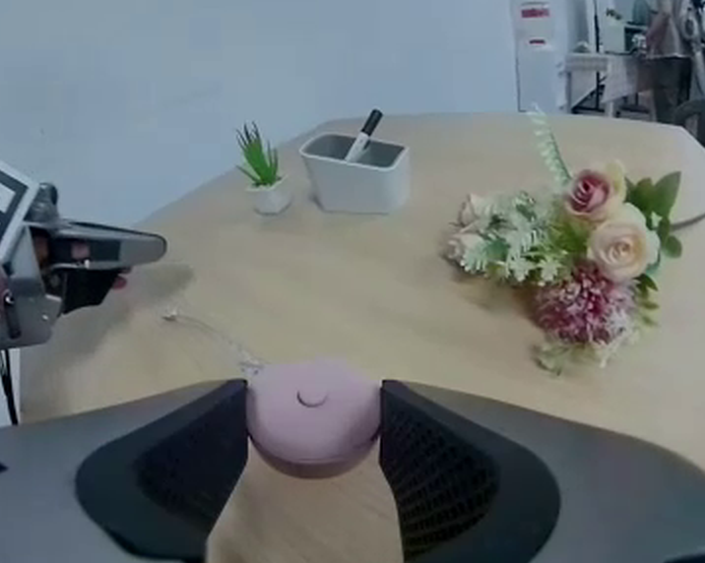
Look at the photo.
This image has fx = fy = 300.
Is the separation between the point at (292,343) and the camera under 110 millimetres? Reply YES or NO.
NO
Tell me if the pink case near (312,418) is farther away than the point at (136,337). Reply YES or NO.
NO
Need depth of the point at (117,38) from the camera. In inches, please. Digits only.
19
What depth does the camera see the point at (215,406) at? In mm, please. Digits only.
89
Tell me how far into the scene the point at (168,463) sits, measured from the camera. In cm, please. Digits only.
6
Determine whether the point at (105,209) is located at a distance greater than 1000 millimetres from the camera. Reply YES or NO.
NO
